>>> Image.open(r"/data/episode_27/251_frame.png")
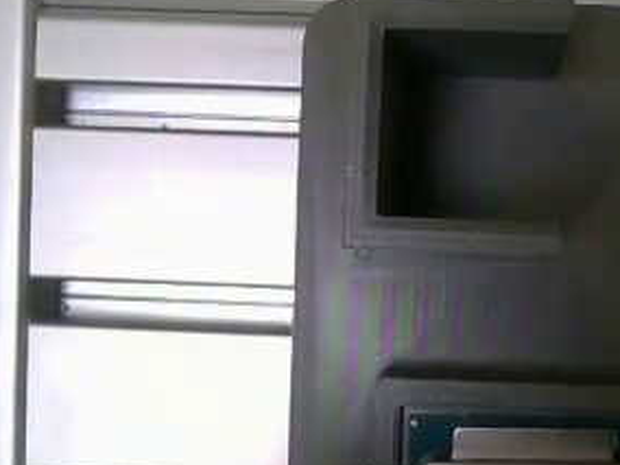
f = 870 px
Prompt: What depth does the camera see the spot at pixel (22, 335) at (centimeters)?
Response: That's 18.6cm.

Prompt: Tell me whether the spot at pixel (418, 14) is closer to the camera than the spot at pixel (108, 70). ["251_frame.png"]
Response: Yes.

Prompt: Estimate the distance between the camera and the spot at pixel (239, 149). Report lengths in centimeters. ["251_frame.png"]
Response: Estimated at 17.7cm.

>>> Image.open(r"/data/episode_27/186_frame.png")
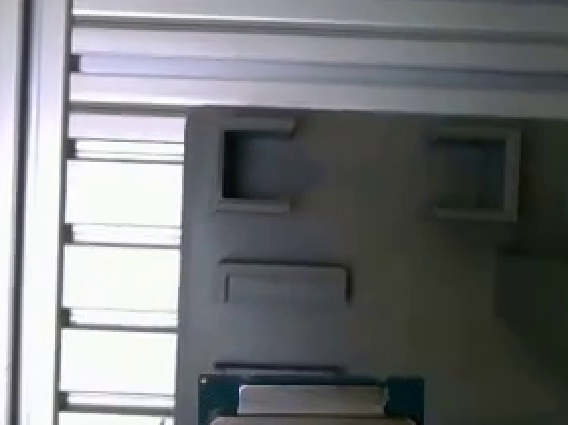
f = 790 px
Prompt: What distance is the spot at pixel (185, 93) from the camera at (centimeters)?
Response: I'd say 36.2cm.

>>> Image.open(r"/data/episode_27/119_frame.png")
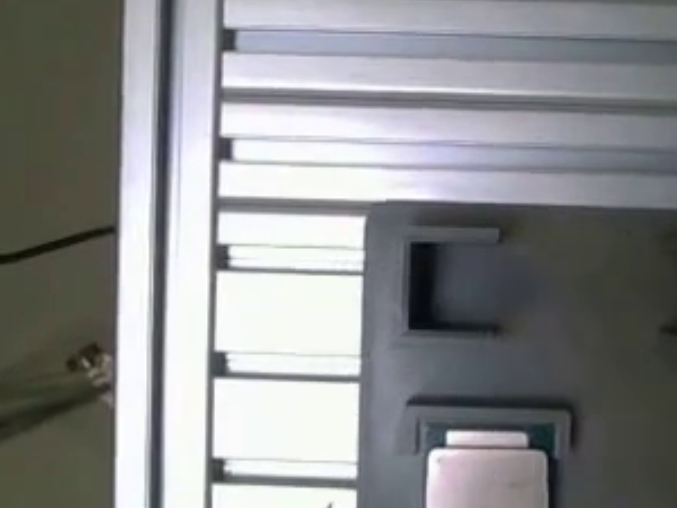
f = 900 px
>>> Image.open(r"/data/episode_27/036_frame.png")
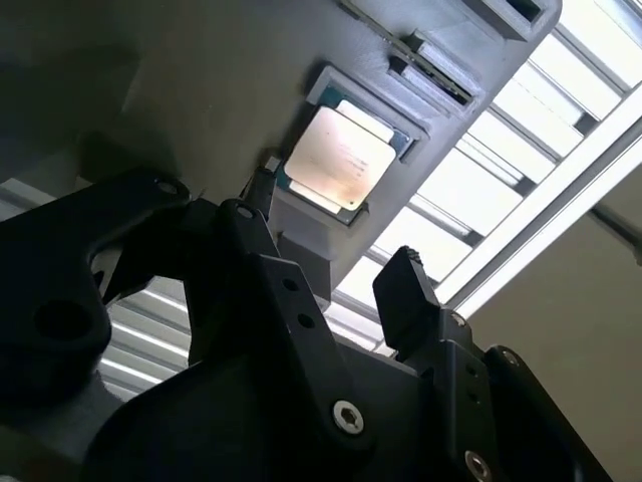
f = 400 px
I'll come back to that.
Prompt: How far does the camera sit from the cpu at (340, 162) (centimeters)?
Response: 18.4cm.

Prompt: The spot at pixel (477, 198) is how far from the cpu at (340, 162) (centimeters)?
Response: approx 8.6cm

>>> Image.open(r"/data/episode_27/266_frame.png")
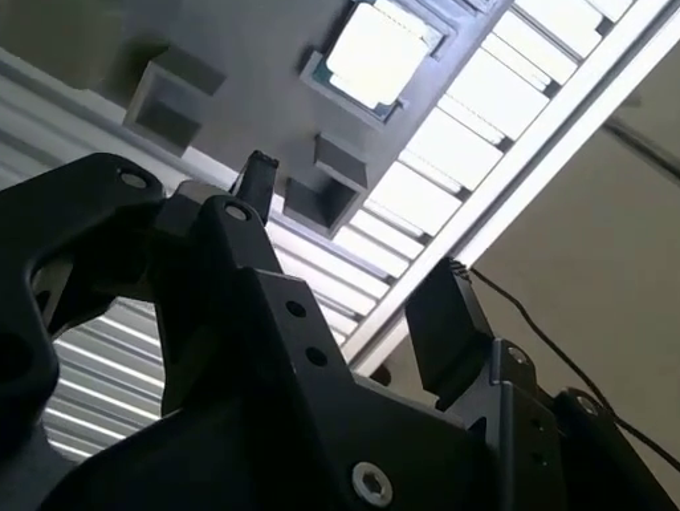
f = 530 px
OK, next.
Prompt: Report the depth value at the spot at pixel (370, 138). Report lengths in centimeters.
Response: It's roughly 30.5cm from the lens.

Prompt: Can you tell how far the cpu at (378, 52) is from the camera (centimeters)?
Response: It's roughly 26.5cm from the lens.

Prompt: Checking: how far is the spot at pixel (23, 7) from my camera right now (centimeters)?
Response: About 13.9cm from the camera.

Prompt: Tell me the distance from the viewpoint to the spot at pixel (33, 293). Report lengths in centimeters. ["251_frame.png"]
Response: Close to 18.7cm.

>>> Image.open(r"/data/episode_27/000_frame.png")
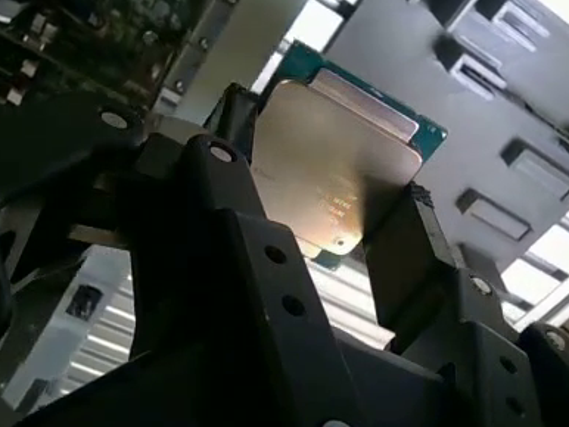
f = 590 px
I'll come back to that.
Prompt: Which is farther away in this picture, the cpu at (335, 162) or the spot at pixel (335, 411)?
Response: The cpu at (335, 162) is the farther one.

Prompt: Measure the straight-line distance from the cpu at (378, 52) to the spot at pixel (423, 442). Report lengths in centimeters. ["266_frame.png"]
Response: I get 22.8cm.

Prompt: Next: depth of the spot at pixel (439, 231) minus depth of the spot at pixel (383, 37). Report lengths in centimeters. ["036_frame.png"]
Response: Estimated 6.0cm.

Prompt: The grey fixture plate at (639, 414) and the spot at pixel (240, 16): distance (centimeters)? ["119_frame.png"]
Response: It's about 20.5cm.

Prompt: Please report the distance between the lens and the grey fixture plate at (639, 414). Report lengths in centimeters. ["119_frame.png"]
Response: 30.7cm.

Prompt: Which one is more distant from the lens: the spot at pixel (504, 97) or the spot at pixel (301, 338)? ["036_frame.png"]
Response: Farther: the spot at pixel (504, 97)

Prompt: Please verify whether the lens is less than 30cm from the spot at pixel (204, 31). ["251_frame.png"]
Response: Yes.

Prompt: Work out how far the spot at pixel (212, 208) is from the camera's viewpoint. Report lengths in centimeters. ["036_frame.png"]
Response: Estimated at 11.5cm.

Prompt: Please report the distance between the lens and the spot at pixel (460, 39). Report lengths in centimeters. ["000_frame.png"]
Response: Roughly 34.4cm from the viewpoint.

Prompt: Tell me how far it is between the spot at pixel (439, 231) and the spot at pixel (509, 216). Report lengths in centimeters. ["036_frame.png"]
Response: They're about 3.9cm apart.

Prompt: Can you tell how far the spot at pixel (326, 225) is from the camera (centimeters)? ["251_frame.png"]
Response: Its depth is about 16.7cm.

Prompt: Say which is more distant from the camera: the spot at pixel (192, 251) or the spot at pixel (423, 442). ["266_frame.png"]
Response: The spot at pixel (192, 251), I'd say.

